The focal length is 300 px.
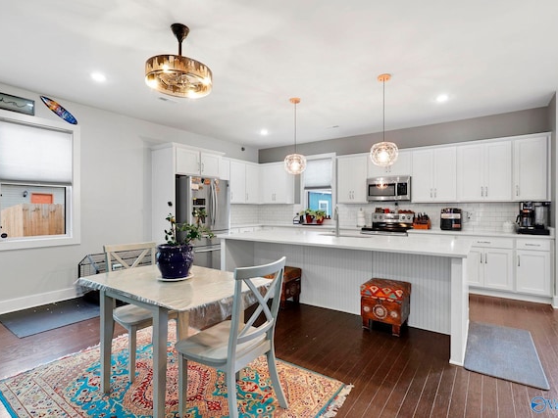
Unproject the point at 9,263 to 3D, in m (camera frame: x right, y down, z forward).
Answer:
(-3.20, 0.65, 3.59)

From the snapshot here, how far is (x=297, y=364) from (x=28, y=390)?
1887 millimetres

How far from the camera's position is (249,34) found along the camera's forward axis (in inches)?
98.3

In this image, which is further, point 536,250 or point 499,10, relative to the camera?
point 536,250

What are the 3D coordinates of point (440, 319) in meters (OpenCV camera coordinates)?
(1.57, 1.08, 2.97)

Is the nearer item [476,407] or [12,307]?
[476,407]

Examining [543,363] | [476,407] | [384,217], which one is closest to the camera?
[476,407]

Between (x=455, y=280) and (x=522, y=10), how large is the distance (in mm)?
2049

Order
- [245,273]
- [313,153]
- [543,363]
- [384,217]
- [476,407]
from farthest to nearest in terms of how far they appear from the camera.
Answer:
[313,153]
[384,217]
[543,363]
[476,407]
[245,273]

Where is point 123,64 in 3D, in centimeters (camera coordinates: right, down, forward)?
(-153, -142, 297)

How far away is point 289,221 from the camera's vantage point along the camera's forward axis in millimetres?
6760

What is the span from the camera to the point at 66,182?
4017 millimetres

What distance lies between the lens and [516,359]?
2498mm

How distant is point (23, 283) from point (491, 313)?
18.5 feet

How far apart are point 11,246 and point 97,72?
230 cm

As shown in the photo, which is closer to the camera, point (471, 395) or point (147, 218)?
point (471, 395)

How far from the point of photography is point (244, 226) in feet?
21.2

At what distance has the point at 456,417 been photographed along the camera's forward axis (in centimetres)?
182

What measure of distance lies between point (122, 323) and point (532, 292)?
4.79 meters

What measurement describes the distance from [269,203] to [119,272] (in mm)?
4673

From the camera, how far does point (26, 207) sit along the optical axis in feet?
12.5

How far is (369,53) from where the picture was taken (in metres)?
2.79

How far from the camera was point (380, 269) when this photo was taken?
3272 mm
